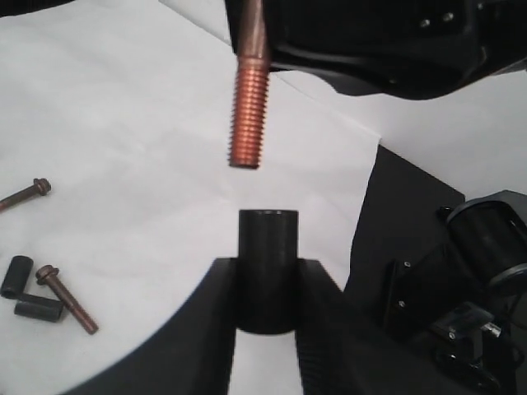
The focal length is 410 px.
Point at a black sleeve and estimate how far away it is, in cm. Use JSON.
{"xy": [268, 272], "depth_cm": 11.0}
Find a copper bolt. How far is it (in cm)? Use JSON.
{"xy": [248, 115], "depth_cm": 11.7}
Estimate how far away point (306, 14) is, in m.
0.12
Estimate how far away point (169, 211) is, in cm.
47.0
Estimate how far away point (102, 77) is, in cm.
58.4
